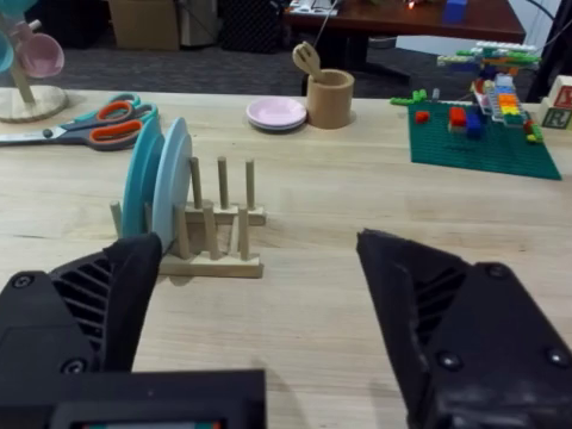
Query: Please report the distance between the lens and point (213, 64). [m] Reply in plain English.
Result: The camera sees point (213, 64) at a depth of 2.931 m.
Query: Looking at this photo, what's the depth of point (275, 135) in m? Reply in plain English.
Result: Seen from the camera, point (275, 135) lies at a depth of 0.558 m.
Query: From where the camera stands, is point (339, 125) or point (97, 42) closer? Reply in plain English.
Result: Between point (339, 125) and point (97, 42), the one closer to the camera is point (339, 125).
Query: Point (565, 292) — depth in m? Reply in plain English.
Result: The estimated depth of point (565, 292) from the camera is 0.379 m.
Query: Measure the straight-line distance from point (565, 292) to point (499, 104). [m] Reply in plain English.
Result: In the real scene, point (565, 292) and point (499, 104) are separated by 0.215 m, point to point.
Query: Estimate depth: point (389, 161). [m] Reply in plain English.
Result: The distance from the camera to point (389, 161) comes out to 0.521 m.
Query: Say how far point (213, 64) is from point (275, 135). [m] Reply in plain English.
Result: Between point (213, 64) and point (275, 135), the distance is 2.589 m.
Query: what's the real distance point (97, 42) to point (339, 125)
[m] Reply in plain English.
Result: From point (97, 42) to point (339, 125) it is 3.234 m.
